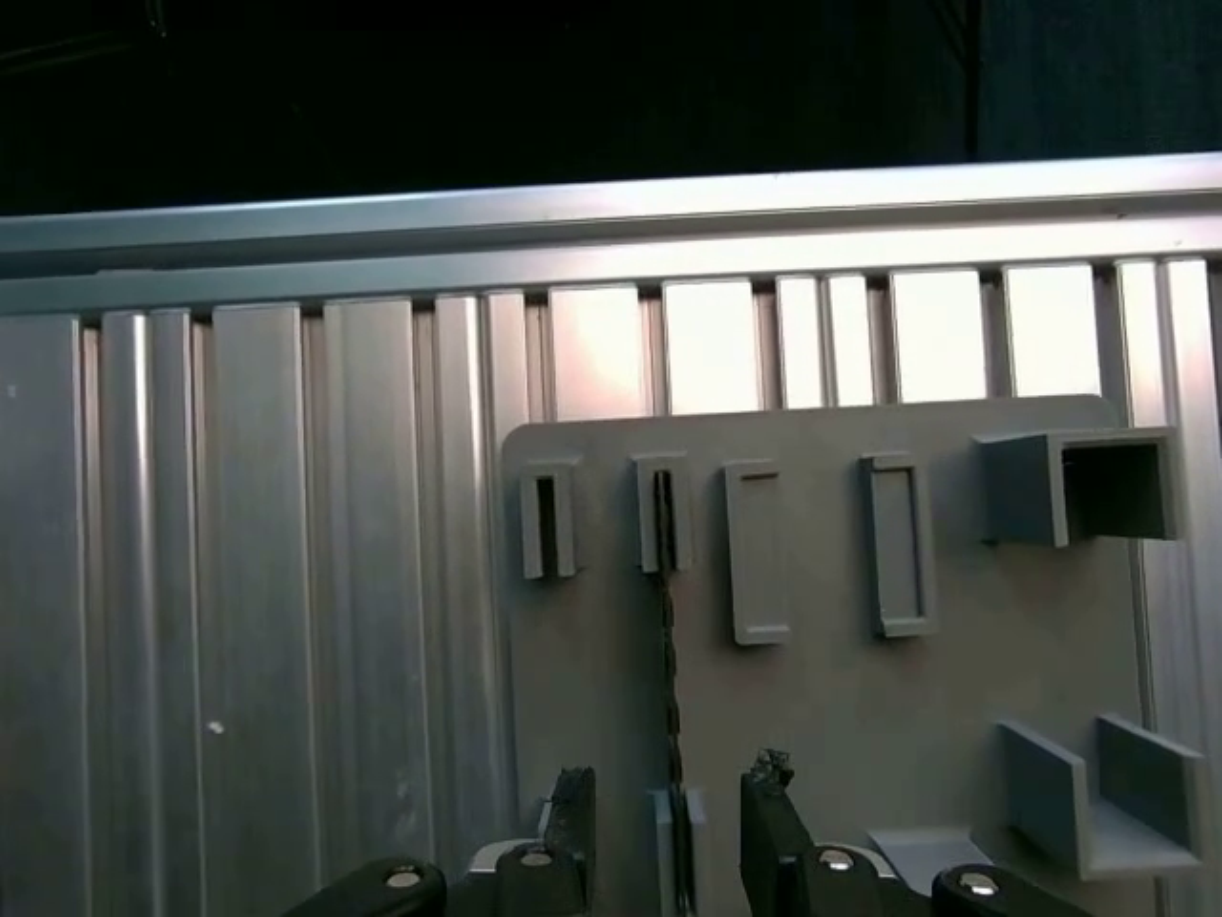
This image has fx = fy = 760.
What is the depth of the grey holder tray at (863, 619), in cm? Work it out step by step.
Real size ≈ 20.8 cm
Edge pixels: (512, 657), (1135, 657)
Size in the image = 1135 - 512 = 623 px
Distance from the camera = focal length × real size / size in the image = 760 × 20.8 / 623 = 25.4 cm
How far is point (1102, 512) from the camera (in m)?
0.242
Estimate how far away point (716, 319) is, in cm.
26.1
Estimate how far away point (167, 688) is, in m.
0.258
